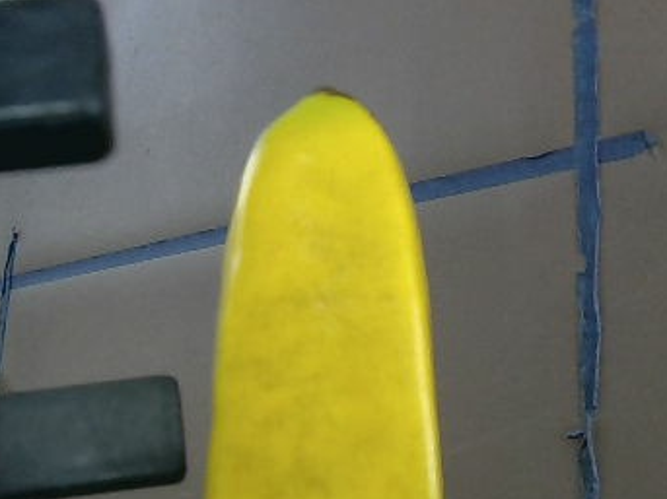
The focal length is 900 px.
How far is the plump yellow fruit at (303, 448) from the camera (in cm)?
12.6
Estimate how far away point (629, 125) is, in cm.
34.7
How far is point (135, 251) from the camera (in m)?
0.532
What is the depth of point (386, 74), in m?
0.433
